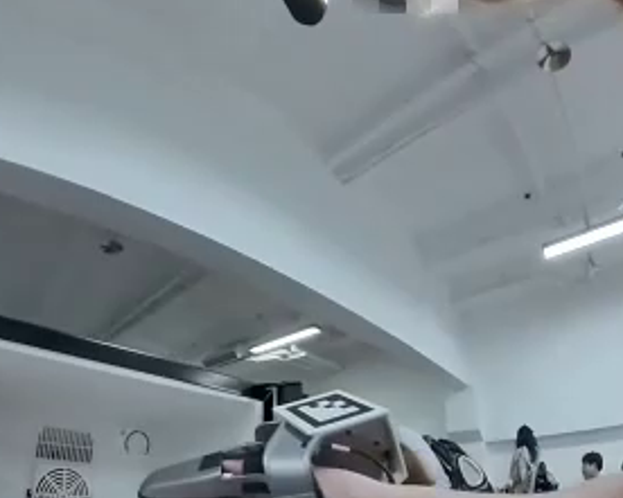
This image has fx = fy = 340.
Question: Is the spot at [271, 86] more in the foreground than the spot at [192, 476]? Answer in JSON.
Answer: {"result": false}

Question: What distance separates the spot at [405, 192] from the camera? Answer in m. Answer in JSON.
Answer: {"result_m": 3.31}

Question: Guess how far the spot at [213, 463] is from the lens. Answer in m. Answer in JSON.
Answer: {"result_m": 0.20}

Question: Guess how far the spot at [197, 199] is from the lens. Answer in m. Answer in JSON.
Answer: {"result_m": 1.70}

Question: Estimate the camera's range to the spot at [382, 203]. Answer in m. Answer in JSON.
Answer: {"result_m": 3.43}

